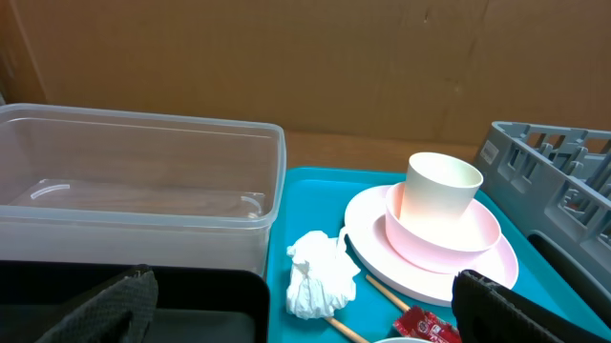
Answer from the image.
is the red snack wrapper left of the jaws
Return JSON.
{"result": false}

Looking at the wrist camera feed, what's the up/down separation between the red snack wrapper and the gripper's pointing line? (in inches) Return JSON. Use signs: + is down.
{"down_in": 5.4}

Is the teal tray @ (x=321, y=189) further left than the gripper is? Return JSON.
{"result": false}

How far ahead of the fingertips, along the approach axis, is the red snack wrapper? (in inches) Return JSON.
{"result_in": 3.6}

